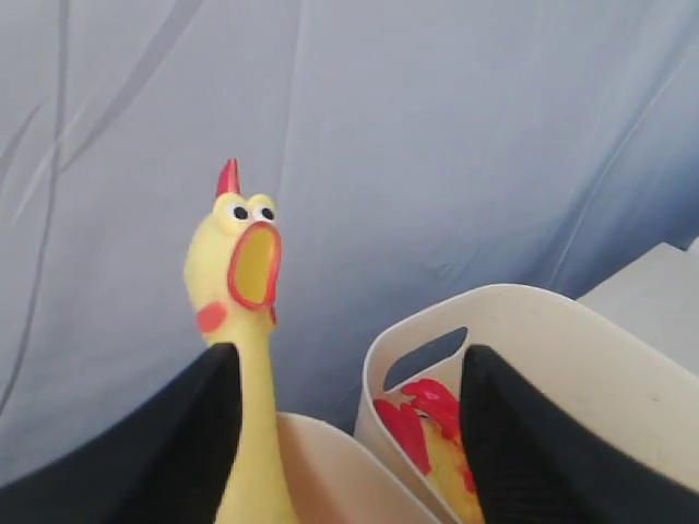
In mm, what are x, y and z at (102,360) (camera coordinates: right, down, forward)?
(-172, 86, 379)

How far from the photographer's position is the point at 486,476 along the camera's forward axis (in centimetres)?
10.1

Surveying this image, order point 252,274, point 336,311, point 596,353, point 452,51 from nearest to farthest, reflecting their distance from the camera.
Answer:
point 252,274 < point 596,353 < point 452,51 < point 336,311

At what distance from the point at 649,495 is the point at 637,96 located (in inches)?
29.20

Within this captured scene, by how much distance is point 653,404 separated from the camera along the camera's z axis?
1.062 feet

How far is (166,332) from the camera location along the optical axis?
1.327 feet

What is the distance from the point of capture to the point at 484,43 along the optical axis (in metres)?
0.458

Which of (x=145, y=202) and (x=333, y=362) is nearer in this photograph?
(x=145, y=202)

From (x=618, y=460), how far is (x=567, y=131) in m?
0.616

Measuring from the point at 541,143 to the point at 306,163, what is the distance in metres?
0.325

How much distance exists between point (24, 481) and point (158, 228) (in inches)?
11.79

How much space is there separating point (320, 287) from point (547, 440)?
42.5 centimetres

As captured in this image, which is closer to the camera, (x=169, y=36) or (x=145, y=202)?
(x=169, y=36)

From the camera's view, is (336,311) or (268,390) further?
(336,311)

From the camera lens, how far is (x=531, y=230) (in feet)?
2.370

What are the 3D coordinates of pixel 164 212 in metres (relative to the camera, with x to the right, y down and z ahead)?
(-0.118, -0.016, 0.347)

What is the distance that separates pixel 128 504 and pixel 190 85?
28.7cm

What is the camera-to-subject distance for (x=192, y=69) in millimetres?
310

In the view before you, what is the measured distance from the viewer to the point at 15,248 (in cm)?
29.3

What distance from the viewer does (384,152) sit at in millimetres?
456

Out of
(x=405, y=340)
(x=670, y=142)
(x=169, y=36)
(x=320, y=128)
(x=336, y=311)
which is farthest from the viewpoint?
(x=670, y=142)

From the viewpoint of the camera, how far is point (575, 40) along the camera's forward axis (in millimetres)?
535

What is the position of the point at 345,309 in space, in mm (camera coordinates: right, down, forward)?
(-2, 73, 545)
